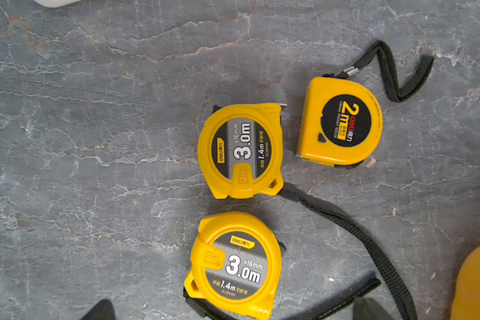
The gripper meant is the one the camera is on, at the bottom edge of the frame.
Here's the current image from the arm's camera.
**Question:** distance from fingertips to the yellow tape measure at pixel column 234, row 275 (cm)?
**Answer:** 8.7 centimetres

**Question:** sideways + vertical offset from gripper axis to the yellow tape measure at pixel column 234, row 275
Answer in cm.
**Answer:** right by 0.2 centimetres / down by 5.5 centimetres

